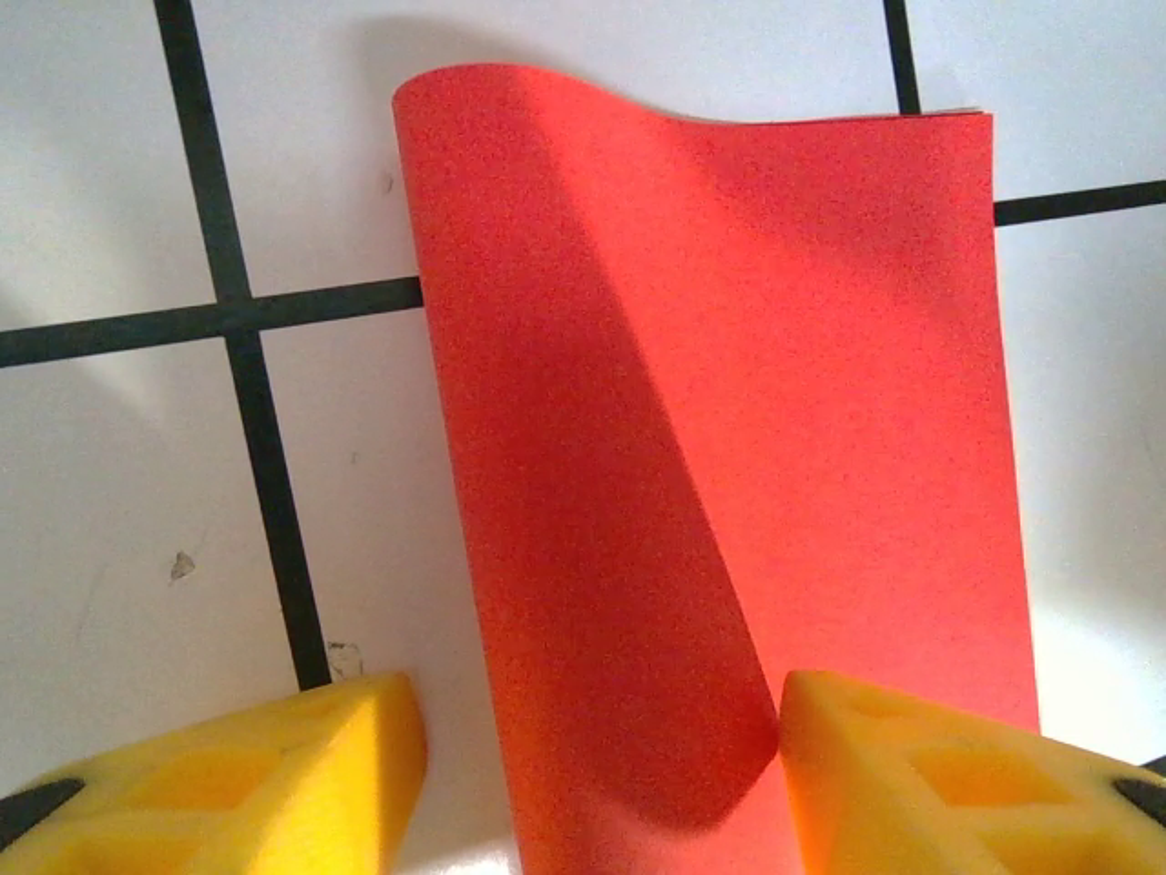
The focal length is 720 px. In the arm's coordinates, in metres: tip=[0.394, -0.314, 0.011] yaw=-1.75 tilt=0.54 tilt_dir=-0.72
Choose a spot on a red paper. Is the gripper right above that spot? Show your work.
Red paper: at (718, 354)
Where the gripper would land: (590, 704)
Error right in the image ≈ 0.019 m
Error up in the image ≈ 0.046 m
Image right, in the arm's axes = (cos(yaw), sin(yaw)) = (cos(-1.75), sin(-1.75)) = (-0.178, -0.984)
Image up, in the arm's axes = (-sin(yaw), cos(yaw)) = (0.984, -0.178)
Move = error right × image right + error up × image up = 0.019 × (-0.178, -0.984) + 0.046 × (0.984, -0.178) = (0.042, -0.027) m
Target = tip + move = (0.394, -0.314) + (0.042, -0.027) = (0.436, -0.341) m
Distance to move = √(0.042² + (-0.027)²) = 0.050 m
Lined up (within 0.02 m)? 0.050 ≥ 0.02, so no
